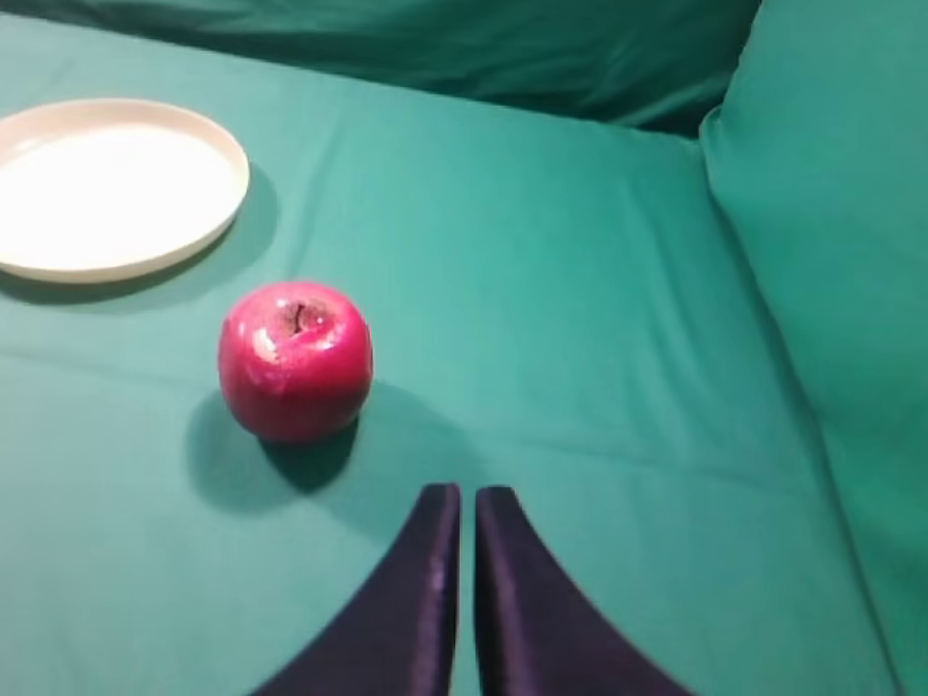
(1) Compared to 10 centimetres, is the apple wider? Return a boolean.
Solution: false
